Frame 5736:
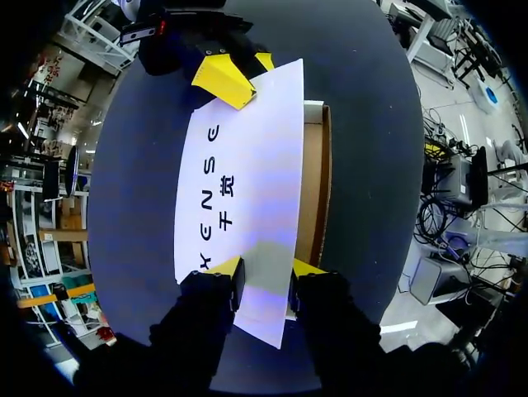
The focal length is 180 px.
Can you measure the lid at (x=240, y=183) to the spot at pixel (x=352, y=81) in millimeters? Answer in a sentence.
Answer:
Measured in 3D, the distance from the lid at (x=240, y=183) to the spot at pixel (x=352, y=81) is 190 millimeters.
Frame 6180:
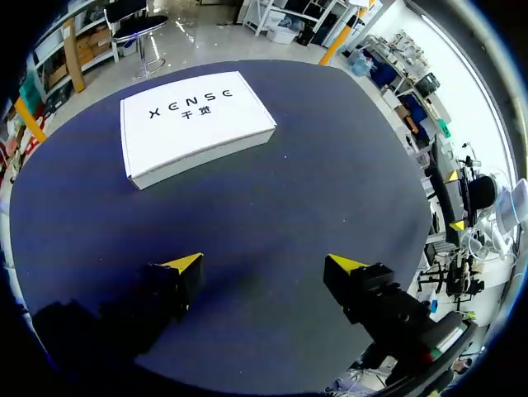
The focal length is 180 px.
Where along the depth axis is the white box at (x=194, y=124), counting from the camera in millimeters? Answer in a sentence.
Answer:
The z-distance from the camera to the white box at (x=194, y=124) is 185 millimeters.
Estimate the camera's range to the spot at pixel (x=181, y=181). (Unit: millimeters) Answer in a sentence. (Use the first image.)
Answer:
The camera is separated from the spot at pixel (x=181, y=181) by 165 millimeters.
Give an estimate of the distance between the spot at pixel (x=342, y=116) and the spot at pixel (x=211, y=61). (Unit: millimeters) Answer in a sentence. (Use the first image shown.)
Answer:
Going straight from the spot at pixel (x=342, y=116) to the spot at pixel (x=211, y=61) covers 148 millimeters.
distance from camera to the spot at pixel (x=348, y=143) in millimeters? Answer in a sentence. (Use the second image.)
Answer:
Seen from the camera, the spot at pixel (x=348, y=143) lies at a depth of 330 millimeters.
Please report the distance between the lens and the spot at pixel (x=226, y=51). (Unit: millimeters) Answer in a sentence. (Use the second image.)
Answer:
From the lens, the spot at pixel (x=226, y=51) is about 1536 millimeters away.
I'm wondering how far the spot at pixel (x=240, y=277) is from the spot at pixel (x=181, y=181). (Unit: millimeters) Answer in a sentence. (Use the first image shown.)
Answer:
The Euclidean distance from the spot at pixel (x=181, y=181) to the spot at pixel (x=240, y=277) measures 120 millimeters.
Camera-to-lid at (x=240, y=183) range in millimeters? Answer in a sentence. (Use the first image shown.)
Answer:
The range from the camera to the lid at (x=240, y=183) is 112 millimeters.
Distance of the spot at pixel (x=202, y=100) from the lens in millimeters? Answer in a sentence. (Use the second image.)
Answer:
The depth of the spot at pixel (x=202, y=100) is 200 millimeters.
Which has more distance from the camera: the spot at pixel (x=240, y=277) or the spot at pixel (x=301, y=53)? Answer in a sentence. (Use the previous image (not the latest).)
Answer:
Between the spot at pixel (x=240, y=277) and the spot at pixel (x=301, y=53), the one that lies farther from the camera is the spot at pixel (x=301, y=53).
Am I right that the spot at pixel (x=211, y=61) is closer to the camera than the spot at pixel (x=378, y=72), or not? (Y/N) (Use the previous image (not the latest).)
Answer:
Y
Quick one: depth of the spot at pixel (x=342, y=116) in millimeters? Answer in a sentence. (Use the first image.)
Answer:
The spot at pixel (x=342, y=116) has a depth from the camera of 166 millimeters.
